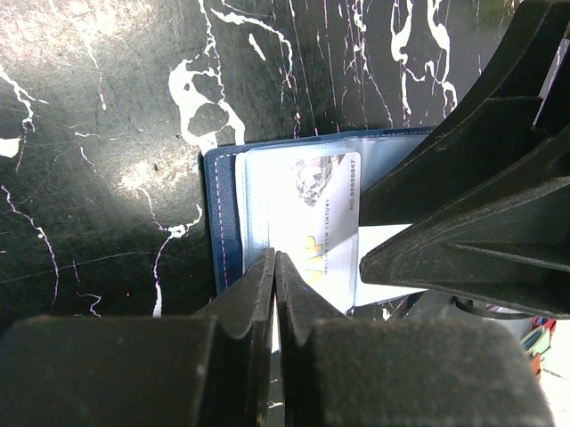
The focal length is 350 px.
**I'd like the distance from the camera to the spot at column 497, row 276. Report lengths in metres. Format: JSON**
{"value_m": 0.141}

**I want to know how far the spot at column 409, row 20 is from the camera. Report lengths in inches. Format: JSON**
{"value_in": 7.6}

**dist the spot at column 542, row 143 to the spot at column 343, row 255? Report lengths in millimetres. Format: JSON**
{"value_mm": 95}

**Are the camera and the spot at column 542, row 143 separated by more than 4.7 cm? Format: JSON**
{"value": true}

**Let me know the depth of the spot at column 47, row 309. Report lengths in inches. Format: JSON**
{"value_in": 4.3}

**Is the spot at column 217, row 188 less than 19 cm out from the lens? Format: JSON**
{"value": true}

